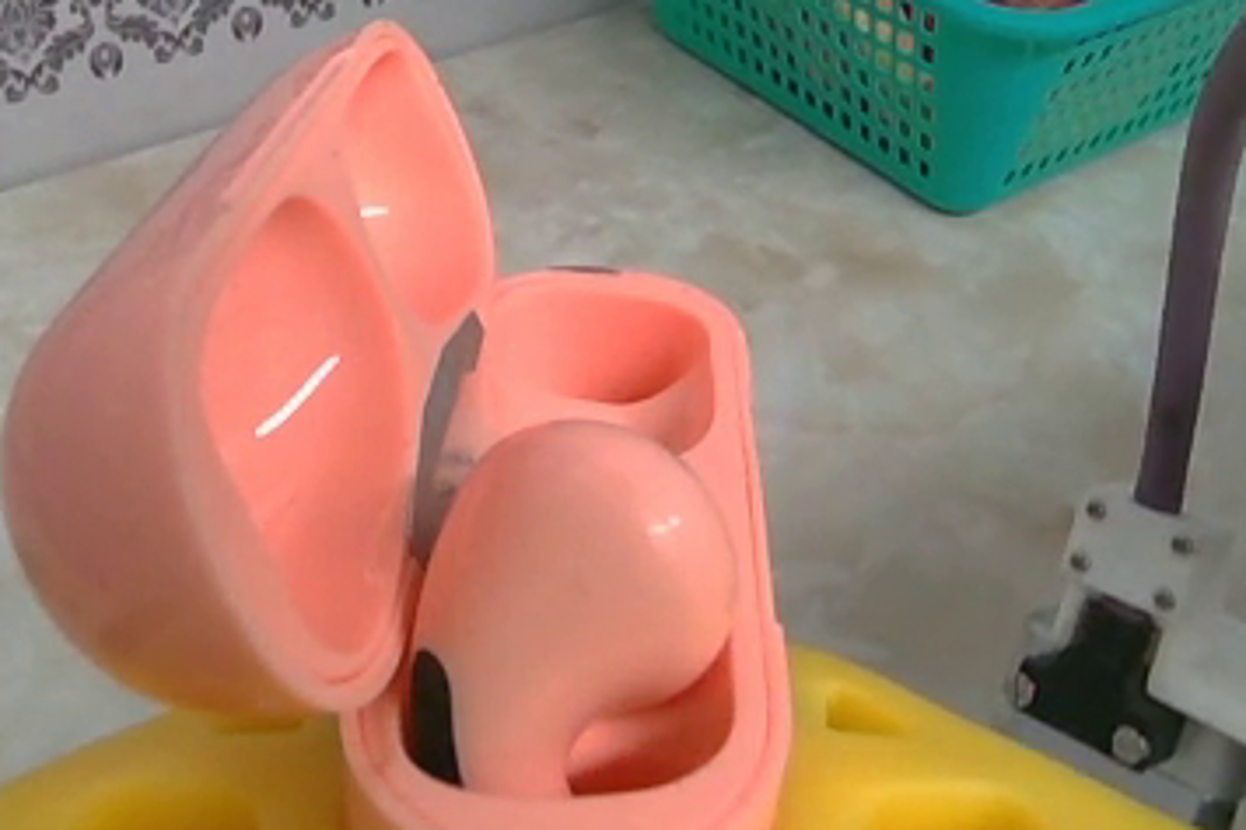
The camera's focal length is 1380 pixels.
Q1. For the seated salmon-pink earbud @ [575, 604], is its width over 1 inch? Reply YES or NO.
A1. NO

